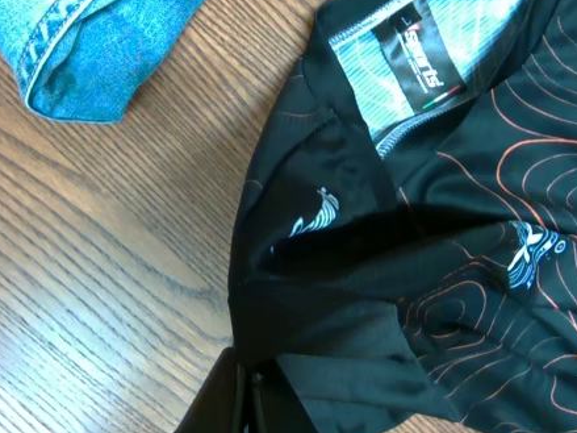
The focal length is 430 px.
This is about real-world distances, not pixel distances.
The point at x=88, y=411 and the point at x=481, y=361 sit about 22.0 cm from each other.
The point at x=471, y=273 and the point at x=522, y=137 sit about 7.7 cm from each other.
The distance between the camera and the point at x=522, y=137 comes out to 23.6 cm.
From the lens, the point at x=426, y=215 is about 23.7 cm away.
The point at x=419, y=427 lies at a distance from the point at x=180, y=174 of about 19.5 cm.
